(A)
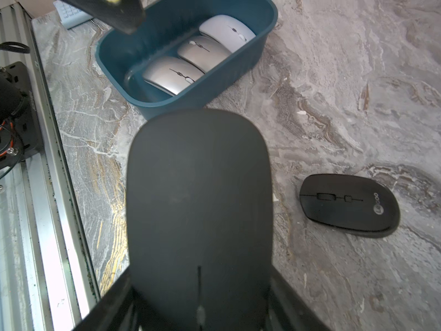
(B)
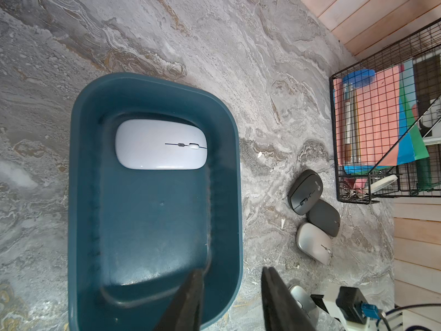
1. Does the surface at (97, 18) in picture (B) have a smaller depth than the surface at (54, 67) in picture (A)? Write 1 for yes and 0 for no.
1
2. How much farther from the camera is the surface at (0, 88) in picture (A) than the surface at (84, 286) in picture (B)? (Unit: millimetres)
59 mm
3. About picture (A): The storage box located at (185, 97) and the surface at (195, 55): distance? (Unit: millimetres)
112 mm
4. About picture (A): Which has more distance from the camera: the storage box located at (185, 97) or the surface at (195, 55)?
the surface at (195, 55)
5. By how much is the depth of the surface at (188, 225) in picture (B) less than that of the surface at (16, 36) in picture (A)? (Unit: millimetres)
78 mm
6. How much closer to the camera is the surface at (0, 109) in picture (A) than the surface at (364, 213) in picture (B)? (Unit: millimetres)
263 mm
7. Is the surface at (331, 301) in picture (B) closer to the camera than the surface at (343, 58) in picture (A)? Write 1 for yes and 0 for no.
1
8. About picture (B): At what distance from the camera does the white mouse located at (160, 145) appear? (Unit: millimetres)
230 mm
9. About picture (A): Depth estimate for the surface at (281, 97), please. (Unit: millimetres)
291 mm
